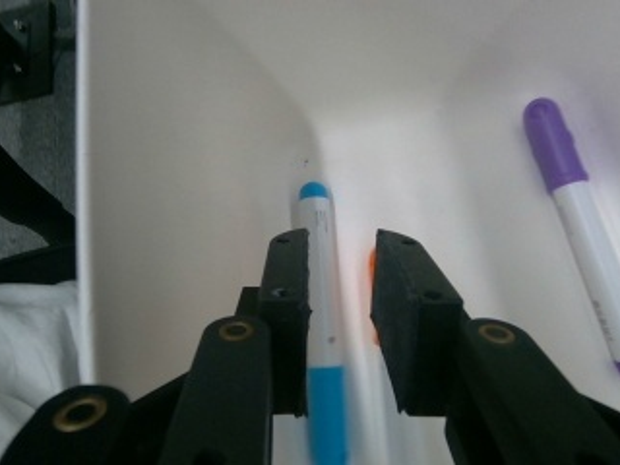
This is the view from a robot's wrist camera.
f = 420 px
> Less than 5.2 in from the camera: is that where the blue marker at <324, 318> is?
No.
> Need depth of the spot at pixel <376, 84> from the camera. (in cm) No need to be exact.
The camera is 21 cm from the spot at pixel <376, 84>.
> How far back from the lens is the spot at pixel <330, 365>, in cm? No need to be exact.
19 cm from the camera.
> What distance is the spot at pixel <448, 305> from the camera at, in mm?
Close to 71 mm.
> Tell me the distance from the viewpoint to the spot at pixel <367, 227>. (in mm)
About 213 mm.
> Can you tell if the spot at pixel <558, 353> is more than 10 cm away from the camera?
Yes.
